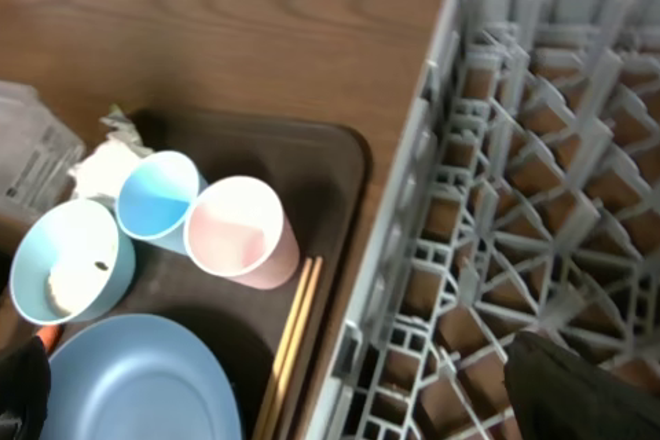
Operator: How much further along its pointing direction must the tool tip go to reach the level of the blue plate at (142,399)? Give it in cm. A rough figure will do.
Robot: 20 cm.
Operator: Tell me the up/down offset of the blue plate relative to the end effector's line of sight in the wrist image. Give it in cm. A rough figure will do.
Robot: You need 23 cm down.
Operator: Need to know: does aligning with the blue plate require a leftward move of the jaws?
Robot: yep
